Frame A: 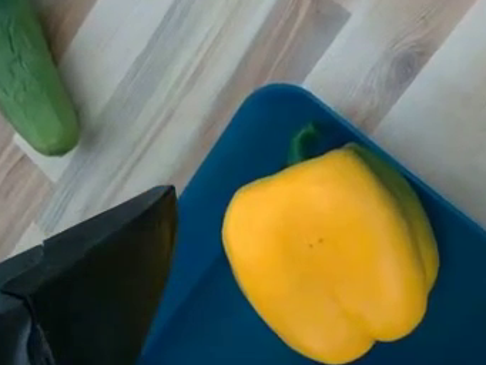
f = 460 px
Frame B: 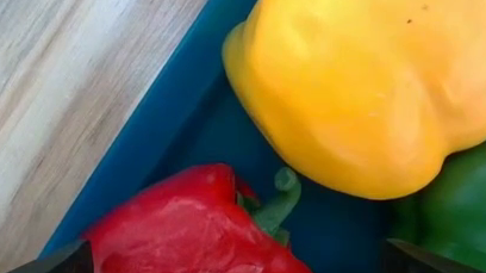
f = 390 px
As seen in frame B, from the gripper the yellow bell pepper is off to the right.
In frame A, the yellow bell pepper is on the right.
